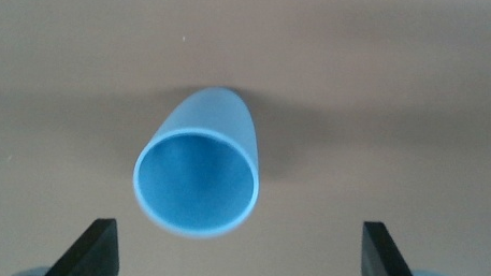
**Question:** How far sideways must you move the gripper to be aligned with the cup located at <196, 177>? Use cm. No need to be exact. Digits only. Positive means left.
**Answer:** 5

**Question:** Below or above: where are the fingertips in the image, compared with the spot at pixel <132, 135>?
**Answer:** below

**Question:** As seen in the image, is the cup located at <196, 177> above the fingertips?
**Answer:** yes

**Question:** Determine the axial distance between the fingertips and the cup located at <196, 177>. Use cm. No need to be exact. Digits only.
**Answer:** 16

